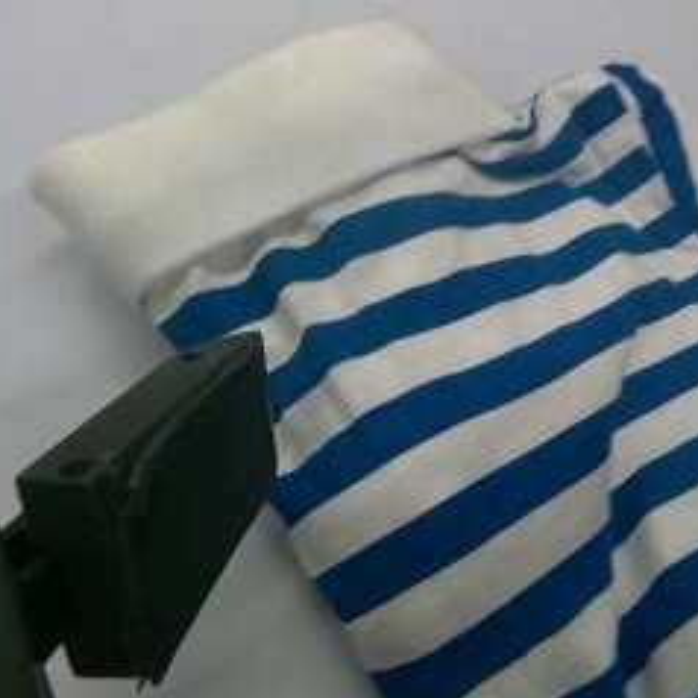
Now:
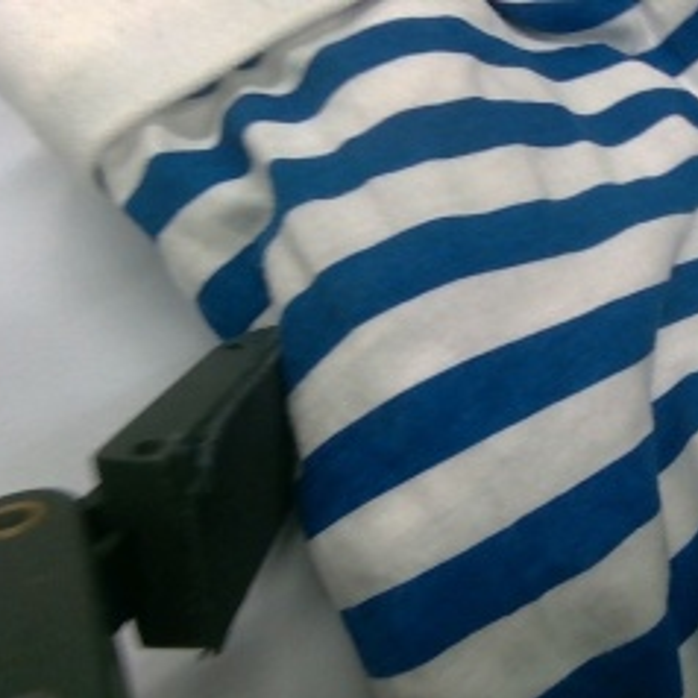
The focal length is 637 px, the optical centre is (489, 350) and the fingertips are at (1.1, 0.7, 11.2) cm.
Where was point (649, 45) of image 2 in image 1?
[594, 175]
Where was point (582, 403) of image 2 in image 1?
[552, 508]
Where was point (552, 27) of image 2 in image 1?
[519, 173]
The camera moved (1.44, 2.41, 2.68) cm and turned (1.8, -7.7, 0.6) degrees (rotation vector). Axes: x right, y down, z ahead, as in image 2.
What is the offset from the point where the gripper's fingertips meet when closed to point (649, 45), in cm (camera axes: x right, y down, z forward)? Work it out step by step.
Match in image 1: (594, 175)
Lens distortion: small
With the camera's turn undone = (594, 175) rotated by (-1.8, 7.7, -0.6) degrees = (681, 190)
Disparity in y = 190 - 45 = 145 px
Pixels from centre = 190 - 350 = -160 px
Depth = (focal length * move down - pixels from centre * move ahead) / disparity = (637 * 2.41 - (-160) * 2.68) / 145 = (1535.17 - (-428.8)) / 145 = 1963.97 / 145 = 13.5 cm
Right of the camera = (x - centre x) * depth / focal length = (649 - 489) * 13.5 / 637 = 3.4 cm
Down from the camera = (y - centre y) * depth / focal length = (45 - 350) * 13.5 / 637 = -6.5 cm
From the fingertips = (right, down, depth) - fingertips = (3.4, -6.5, 13.5) - (1.1, 0.7, 11.2) = (2.3, -7.2, 2.3) cm
Would the fingertips close on that exact spot? no
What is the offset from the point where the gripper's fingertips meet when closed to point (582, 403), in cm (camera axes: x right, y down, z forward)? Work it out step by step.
Match in image 1: (552, 508)
Lens distortion: small
With the camera's turn undone = (552, 508) rotated by (-1.8, 7.7, -0.6) degrees = (643, 532)
Disparity in y = 532 - 403 = 129 px
Pixels from centre = 532 - 350 = 182 px
Depth = (focal length * move down - pixels from centre * move ahead) / disparity = (637 * 2.41 - 182 * 2.68) / 129 = (1535.17 - 487.76) / 129 = 1047.41 / 129 = 8.1 cm
Right of the camera = (x - centre x) * depth / focal length = (582 - 489) * 8.1 / 637 = 1.2 cm
Down from the camera = (y - centre y) * depth / focal length = (403 - 350) * 8.1 / 637 = 0.7 cm
From the fingertips = (right, down, depth) - fingertips = (1.2, 0.7, 8.1) - (1.1, 0.7, 11.2) = (0.1, 0.0, -3.1) cm
Would the fingertips close on that exact spot? maybe
